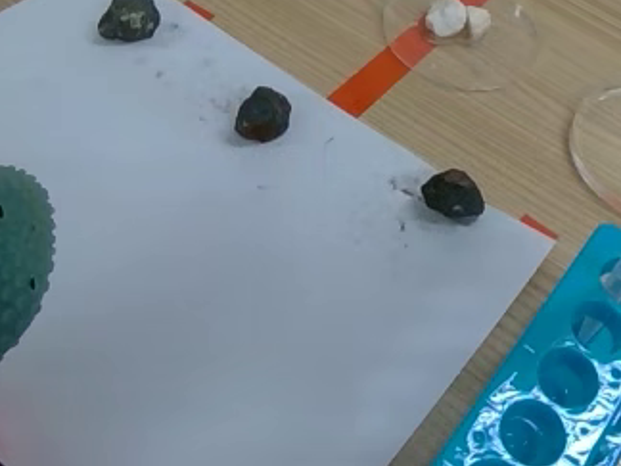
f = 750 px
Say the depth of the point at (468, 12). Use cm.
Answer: About 40.6 cm.
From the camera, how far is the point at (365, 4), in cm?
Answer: About 42.5 cm.
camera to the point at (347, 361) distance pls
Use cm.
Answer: About 30.5 cm.
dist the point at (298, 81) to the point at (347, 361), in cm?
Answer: About 15.5 cm.
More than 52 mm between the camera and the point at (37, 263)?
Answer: Yes.
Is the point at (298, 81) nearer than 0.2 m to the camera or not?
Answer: No.
